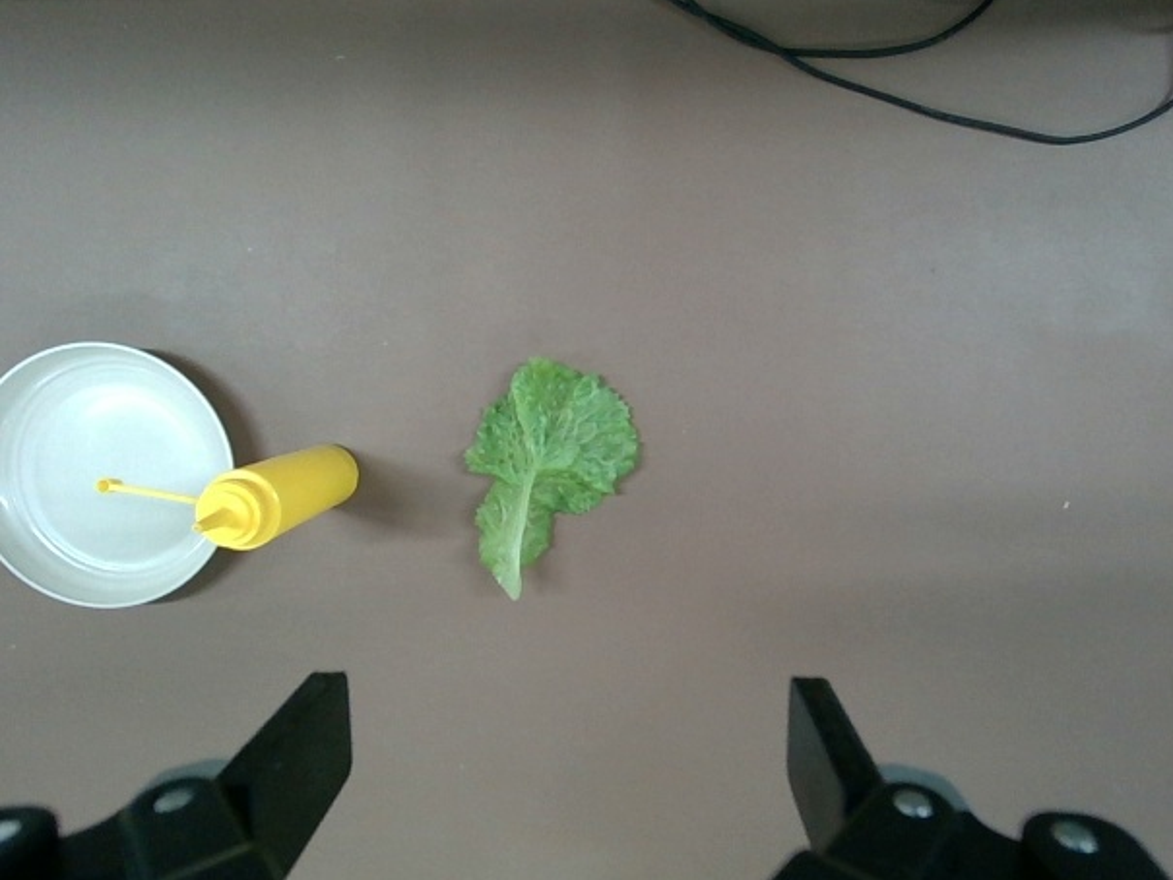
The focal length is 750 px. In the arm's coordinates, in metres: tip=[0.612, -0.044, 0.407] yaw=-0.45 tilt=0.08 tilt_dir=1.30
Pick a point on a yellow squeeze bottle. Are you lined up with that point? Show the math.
Yellow squeeze bottle: at (253, 504)
Where the gripper would land: (613, 480)
Gap right in the image ≈ -0.201 m
Gap up in the image ≈ 0.005 m (measured in the arm's xy plane; from this camera angle, the point appears below the landing spot)
Image right, in the arm's axes = (cos(yaw), sin(yaw)) = (cos(-0.45), sin(-0.45)) = (0.900, -0.435)
Image up, in the arm's axes = (-sin(yaw), cos(yaw)) = (0.435, 0.900)
Move = gap right × image right + gap up × image up = -0.201 × (0.900, -0.435) + 0.005 × (0.435, 0.900) = (-0.179, 0.092) m
New position = tip + move = (0.612, -0.044) + (-0.179, 0.092) = (0.433, 0.048) m
Length of the move = √((-0.179)² + 0.092²) = 0.201 m
Lined up (within 0.02 m)? 0.201 ≥ 0.02, so no
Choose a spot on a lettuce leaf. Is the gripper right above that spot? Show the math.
Lettuce leaf: at (557, 439)
Where the gripper would land: (613, 480)
Gap right in the image ≈ -0.041 m
Gap up in the image ≈ 0.031 m
Image right, in the arm's axes = (cos(yaw), sin(yaw)) = (cos(-0.45), sin(-0.45)) = (0.900, -0.435)
Image up, in the arm's axes = (-sin(yaw), cos(yaw)) = (0.435, 0.900)
Move = gap right × image right + gap up × image up = -0.041 × (0.900, -0.435) + 0.031 × (0.435, 0.900) = (-0.023, 0.046) m
New position = tip + move = (0.612, -0.044) + (-0.023, 0.046) = (0.589, 0.002) m
Length of the move = √((-0.023)² + 0.046²) = 0.051 m
Lined up (within 0.02 m)? 0.051 ≥ 0.02, so no
